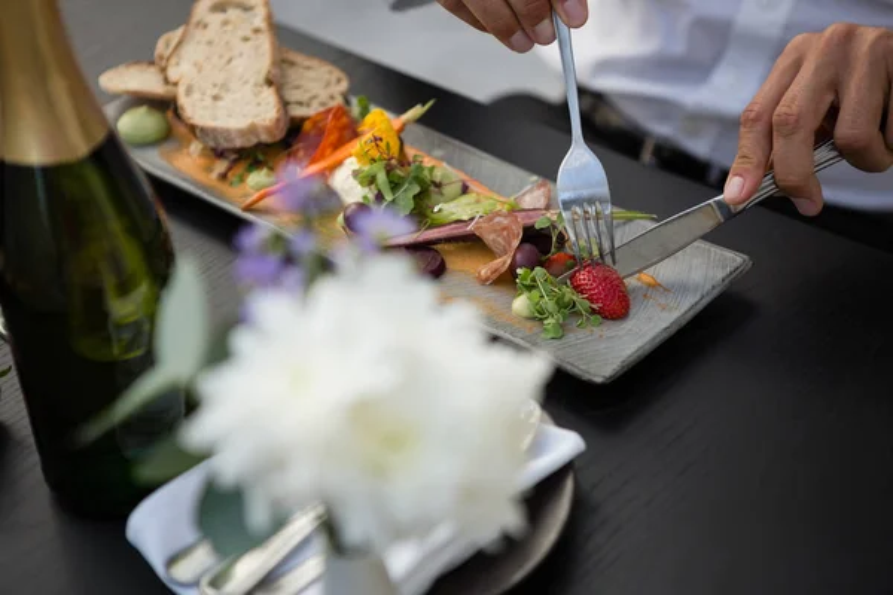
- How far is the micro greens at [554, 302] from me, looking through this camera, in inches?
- Close to 31.5 in.
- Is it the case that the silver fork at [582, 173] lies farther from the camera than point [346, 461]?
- Yes.
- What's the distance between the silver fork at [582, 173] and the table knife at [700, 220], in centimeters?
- Straight line: 7.3 cm.
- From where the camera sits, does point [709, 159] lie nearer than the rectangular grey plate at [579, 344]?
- No.
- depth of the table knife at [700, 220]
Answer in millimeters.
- It's 810 mm away.
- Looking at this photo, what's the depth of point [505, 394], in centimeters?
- Around 48.5 cm.
